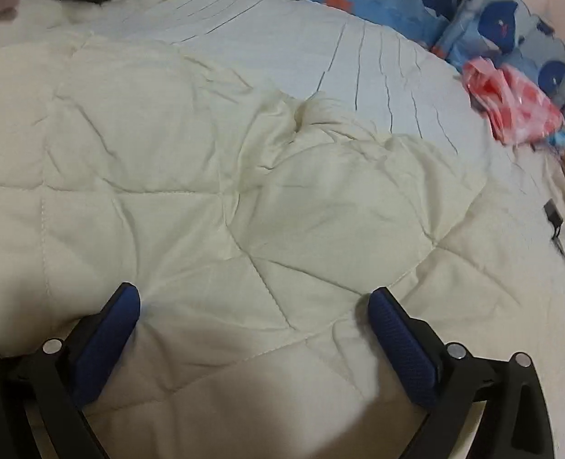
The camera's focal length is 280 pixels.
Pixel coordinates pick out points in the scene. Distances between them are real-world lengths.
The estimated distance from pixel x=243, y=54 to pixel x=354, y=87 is 19.6 cm.
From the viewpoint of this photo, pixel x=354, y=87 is 40.6 cm away.
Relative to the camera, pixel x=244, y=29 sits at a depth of 48.1 cm.
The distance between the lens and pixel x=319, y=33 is 54.8 cm.
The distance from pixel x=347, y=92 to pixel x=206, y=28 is 32.8 cm.
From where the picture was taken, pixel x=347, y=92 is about 38.3 cm away.
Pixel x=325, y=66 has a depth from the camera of 44.2 cm.
